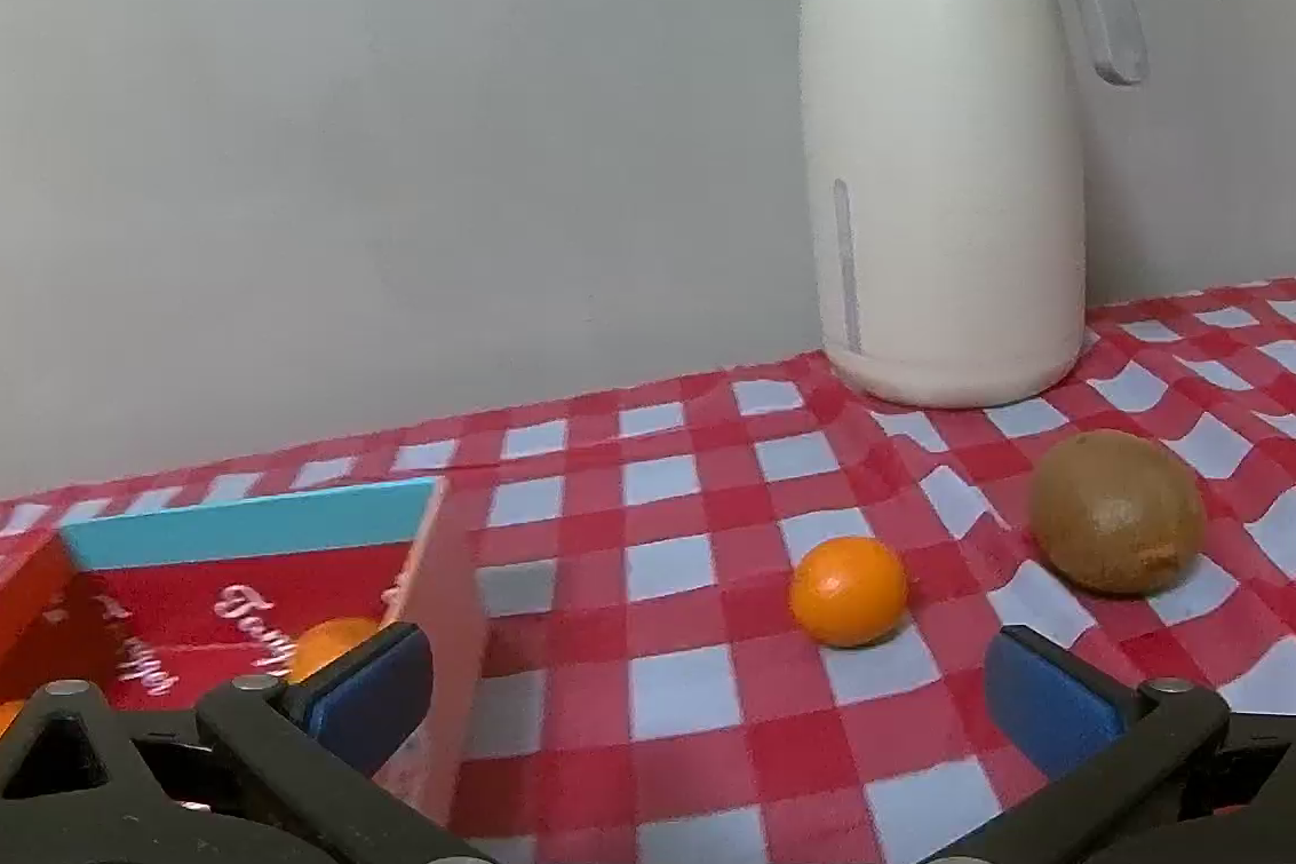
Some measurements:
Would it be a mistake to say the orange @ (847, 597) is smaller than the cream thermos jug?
no
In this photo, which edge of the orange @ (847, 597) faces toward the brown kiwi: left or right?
right
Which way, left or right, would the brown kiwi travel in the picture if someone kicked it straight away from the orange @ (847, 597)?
right
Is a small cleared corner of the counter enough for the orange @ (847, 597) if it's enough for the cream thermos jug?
yes
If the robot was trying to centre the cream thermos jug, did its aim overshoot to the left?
yes
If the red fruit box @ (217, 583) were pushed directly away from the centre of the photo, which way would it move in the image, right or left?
left
